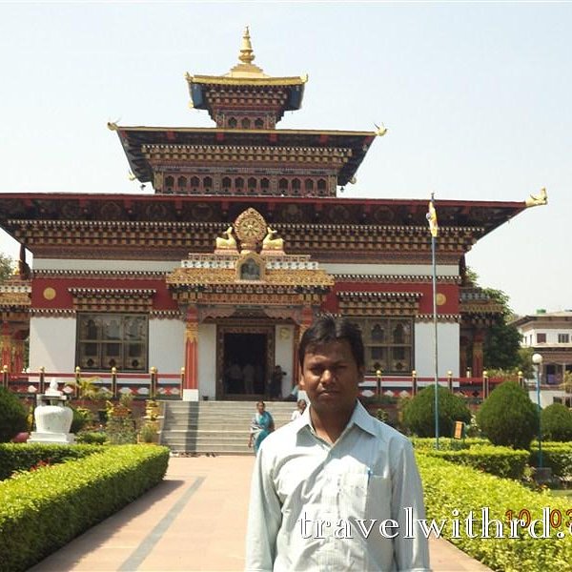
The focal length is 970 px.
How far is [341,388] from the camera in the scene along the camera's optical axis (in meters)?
4.31

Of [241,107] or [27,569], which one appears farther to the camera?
[241,107]

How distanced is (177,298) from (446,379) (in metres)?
9.16

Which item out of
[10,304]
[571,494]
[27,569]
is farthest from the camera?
[10,304]

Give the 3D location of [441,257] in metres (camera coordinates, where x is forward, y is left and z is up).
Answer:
(33.06, -5.31, 0.96)

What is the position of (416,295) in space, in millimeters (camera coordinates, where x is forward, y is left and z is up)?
(32531, -4361, -304)

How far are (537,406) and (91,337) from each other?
53.2 ft

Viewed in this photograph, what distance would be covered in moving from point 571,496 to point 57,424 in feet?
34.9

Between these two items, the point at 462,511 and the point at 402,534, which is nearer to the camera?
the point at 402,534

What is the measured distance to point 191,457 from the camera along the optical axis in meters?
25.5

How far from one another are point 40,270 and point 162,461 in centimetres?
1568

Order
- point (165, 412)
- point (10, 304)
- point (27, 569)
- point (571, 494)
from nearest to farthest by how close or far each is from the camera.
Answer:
point (27, 569), point (571, 494), point (165, 412), point (10, 304)

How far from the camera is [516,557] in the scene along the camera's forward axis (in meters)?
8.91

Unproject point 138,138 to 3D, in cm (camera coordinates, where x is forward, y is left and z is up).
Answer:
(3641, 552, 552)

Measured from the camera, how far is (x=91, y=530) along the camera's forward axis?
12.3m

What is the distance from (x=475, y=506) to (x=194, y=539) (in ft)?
11.8

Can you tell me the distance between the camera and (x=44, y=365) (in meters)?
32.0

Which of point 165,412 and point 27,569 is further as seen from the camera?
point 165,412

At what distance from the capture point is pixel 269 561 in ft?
13.8

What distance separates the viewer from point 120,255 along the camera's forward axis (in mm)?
32531

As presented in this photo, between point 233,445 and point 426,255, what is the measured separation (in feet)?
34.0

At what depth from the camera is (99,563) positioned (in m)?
10.1

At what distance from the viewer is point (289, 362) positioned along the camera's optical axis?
32.1m
